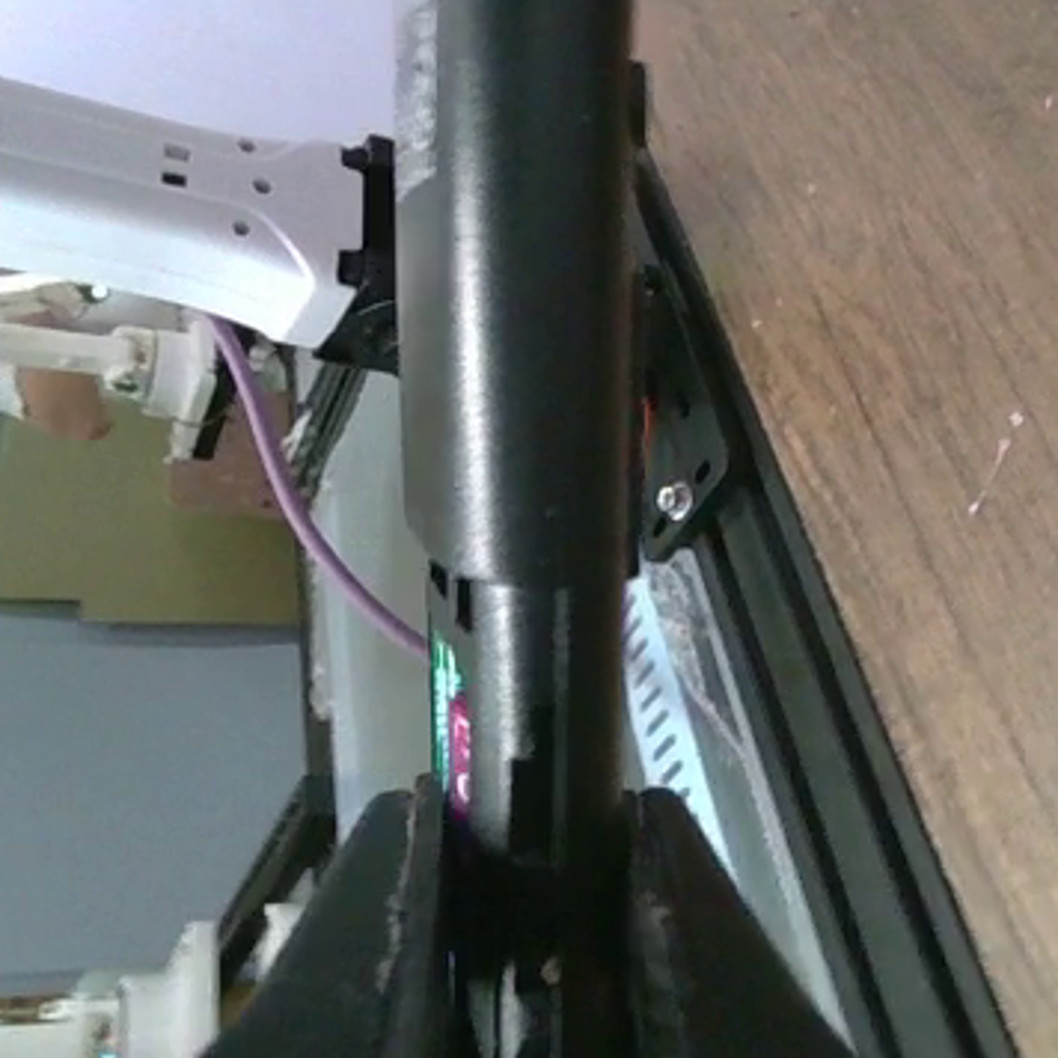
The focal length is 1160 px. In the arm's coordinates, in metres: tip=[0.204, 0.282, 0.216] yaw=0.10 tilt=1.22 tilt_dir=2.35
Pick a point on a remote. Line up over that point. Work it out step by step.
Remote: at (518, 173)
Going straight down, the gripper lands: right of the image
Error right in the image ≈ 0.034 m (measured in the arm's xy plane; from this camera angle, the point appears left of the landing spot)
Error up in the image ≈ 0.038 m
Image right, in the arm's axes = (cos(yaw), sin(yaw)) = (cos(0.10), sin(0.10)) = (0.995, 0.100)
Image up, in the arm's axes = (-sin(yaw), cos(yaw)) = (-0.100, 0.995)
Move = error right × image right + error up × image up = 0.034 × (0.995, 0.100) + 0.038 × (-0.100, 0.995) = (0.030, 0.041) m
New position = tip + move = (0.204, 0.282) + (0.030, 0.041) = (0.234, 0.323) m
Distance to move = √(0.030² + 0.041²) = 0.051 m
Already lined up (within 0.02 m)? 0.051 ≥ 0.02, so no
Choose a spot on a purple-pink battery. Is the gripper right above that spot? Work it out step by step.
Purple-pink battery: at (459, 723)
Going straight down, the gripper lands: right of the image
Error right in the image ≈ 0.013 m (measured in the arm's xy plane; from this camera angle, the point appears left of the landing spot)
Error up in the image ≈ 0.008 m
Image right, in the arm's axes = (cos(yaw), sin(yaw)) = (cos(0.10), sin(0.10)) = (0.995, 0.100)
Image up, in the arm's axes = (-sin(yaw), cos(yaw)) = (-0.100, 0.995)
Move = error right × image right + error up × image up = 0.013 × (0.995, 0.100) + 0.008 × (-0.100, 0.995) = (0.012, 0.009) m
New position = tip + move = (0.204, 0.282) + (0.012, 0.009) = (0.216, 0.291) m
Distance to move = √(0.012² + 0.009²) = 0.015 m
Lined up (within 0.02 m)? 0.015 < 0.02, so yes
